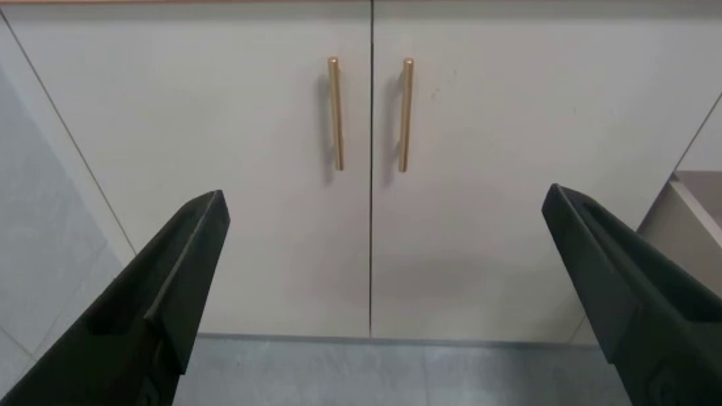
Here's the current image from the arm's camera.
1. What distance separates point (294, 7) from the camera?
426 mm
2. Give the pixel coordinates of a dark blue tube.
not in view
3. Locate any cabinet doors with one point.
(371, 177)
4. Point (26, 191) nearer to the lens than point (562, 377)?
yes
